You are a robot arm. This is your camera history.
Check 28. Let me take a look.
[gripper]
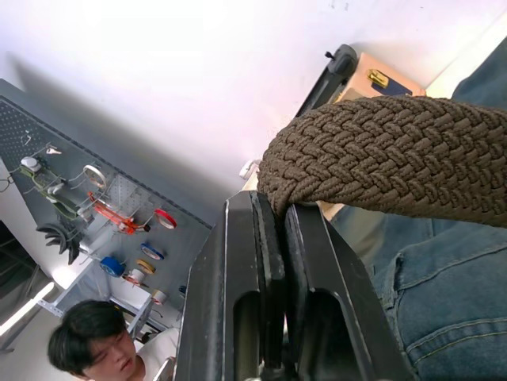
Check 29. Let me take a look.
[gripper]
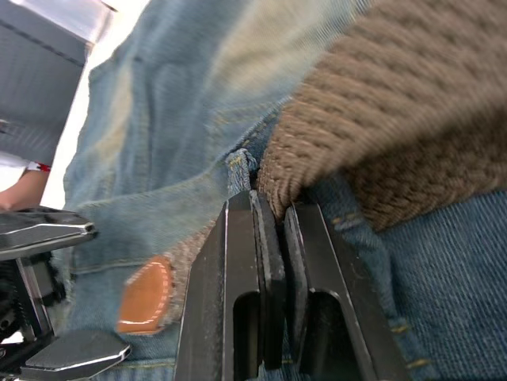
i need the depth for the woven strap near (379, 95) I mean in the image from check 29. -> It's about 6.4 cm away.
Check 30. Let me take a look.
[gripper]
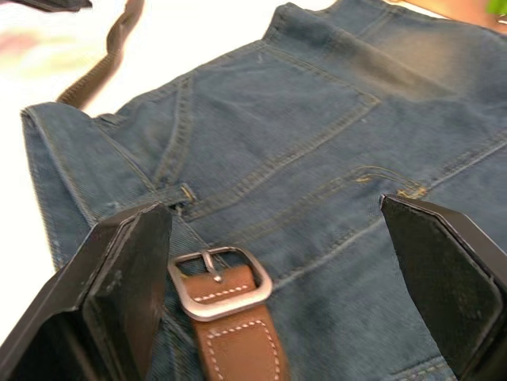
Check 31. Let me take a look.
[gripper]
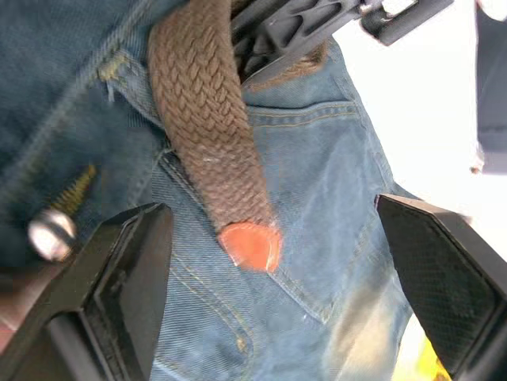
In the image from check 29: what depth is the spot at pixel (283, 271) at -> Approximately 6.1 cm.
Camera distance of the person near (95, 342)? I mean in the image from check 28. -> 89.4 cm from the camera.
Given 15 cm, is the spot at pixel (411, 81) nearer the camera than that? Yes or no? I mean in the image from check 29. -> Yes.
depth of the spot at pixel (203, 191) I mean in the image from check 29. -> Approximately 13.6 cm.
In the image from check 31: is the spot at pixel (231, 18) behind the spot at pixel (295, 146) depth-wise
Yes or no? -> No.
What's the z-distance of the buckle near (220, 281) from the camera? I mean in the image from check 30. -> 13.3 cm, roughly.
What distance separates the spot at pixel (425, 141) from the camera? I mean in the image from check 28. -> Looks like 8.0 cm.
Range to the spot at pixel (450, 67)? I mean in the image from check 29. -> The depth is 6.0 cm.
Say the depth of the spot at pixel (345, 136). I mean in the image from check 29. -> Depth: 6.9 cm.
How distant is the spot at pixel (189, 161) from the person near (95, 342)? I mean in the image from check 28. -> Close to 59.1 cm.
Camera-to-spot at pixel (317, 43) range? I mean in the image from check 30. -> About 33.8 cm.
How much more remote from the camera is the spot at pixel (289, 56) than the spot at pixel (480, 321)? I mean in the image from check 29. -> Roughly 6.7 cm.
